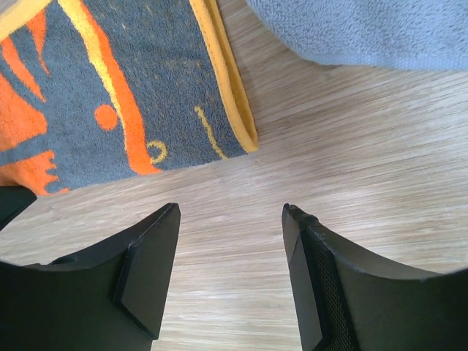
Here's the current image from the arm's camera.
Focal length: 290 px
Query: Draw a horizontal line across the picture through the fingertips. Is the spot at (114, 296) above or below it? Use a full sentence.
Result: The spot at (114, 296) appears below the fingertips in the picture.
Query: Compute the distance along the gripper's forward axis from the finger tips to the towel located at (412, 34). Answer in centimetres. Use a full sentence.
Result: The approach depth from the fingertips to the towel located at (412, 34) is about 3.5 cm.
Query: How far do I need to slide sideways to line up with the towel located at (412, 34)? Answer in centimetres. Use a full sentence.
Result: I need to move sideways to line up with the towel located at (412, 34), and the move is 7.4 cm to the right.
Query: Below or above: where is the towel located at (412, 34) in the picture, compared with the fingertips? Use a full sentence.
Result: The towel located at (412, 34) appears above the fingertips in the picture.
